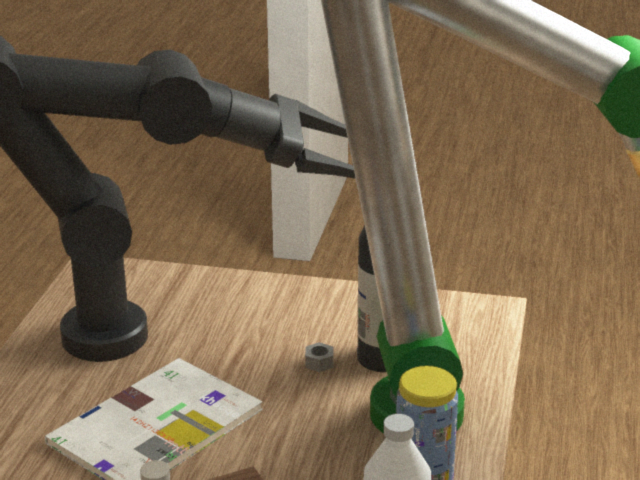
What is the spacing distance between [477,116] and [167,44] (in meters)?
1.322

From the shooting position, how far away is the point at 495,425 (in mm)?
1658

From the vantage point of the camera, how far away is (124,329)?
1798 millimetres

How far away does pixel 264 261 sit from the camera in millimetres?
3480

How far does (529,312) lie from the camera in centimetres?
324.5

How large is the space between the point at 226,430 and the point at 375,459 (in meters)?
0.363

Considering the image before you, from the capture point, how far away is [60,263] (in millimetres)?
3475

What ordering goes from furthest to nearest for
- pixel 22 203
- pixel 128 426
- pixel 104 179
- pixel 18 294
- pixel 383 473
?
pixel 22 203, pixel 18 294, pixel 104 179, pixel 128 426, pixel 383 473

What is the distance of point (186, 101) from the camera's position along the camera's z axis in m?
1.630

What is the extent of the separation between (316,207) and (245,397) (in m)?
1.824

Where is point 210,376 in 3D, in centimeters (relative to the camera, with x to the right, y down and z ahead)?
(-14.6, 18.2, 173.5)

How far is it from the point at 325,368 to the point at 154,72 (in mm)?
461

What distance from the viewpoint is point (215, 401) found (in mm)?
1684

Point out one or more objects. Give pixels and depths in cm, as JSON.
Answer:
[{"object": "nut", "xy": [319, 357], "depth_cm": 176.0}, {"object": "jar", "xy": [431, 416], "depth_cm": 146.4}]

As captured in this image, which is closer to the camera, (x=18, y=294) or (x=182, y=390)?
(x=182, y=390)

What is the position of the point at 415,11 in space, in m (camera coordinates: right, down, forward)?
(0.103, -0.247, 1.405)

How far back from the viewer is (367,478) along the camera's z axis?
1332 mm

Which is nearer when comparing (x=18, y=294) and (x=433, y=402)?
(x=433, y=402)
